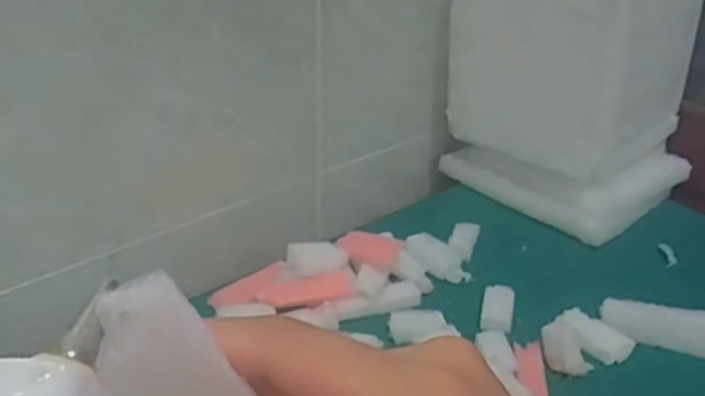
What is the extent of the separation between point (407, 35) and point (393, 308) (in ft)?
1.078

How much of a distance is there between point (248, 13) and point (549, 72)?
1.020ft

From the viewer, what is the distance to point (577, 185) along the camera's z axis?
0.817 meters

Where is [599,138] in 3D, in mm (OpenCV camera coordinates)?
(263, -64, 781)

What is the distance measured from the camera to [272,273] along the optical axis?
717 millimetres

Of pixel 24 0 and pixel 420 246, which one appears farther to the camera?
pixel 420 246

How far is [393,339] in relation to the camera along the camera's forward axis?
67.2 centimetres

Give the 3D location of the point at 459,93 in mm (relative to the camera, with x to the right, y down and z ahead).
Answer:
(126, -122, 879)

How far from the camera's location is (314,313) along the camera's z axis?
0.682m

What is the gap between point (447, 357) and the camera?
0.194 meters

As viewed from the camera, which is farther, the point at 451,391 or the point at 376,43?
the point at 376,43

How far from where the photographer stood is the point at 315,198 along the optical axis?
85.4cm

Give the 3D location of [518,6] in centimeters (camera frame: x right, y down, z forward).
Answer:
(17.5, -20.2, 78.3)

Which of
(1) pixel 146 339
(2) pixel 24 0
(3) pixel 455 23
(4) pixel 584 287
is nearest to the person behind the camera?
(1) pixel 146 339

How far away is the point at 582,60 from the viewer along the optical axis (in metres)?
0.755

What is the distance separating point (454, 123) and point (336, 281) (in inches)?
11.59

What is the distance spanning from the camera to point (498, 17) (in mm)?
804

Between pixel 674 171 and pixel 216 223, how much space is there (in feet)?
1.873

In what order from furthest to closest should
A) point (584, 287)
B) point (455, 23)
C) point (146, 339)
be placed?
point (455, 23) → point (584, 287) → point (146, 339)

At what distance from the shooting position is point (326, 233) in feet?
2.879

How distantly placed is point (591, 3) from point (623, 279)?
0.288 meters

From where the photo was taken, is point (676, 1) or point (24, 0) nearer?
point (24, 0)

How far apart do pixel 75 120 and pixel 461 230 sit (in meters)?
0.390
